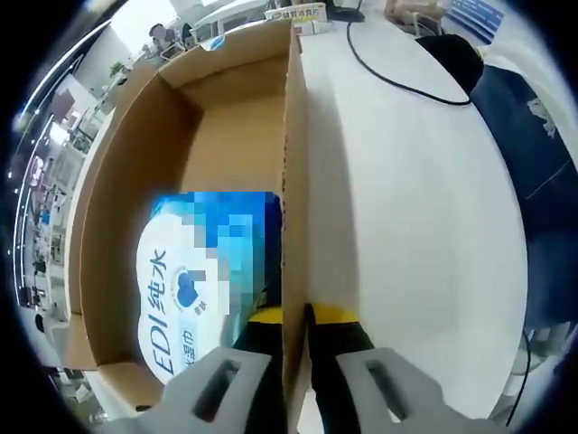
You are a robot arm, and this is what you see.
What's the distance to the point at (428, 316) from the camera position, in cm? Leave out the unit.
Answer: 10.4
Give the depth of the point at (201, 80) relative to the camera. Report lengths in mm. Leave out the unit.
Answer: 143
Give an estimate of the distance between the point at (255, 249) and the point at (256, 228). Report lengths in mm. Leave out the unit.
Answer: 10
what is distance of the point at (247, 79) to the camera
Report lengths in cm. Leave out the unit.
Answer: 15.2
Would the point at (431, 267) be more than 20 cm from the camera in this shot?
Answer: No.
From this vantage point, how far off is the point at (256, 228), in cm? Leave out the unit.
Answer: 8.7
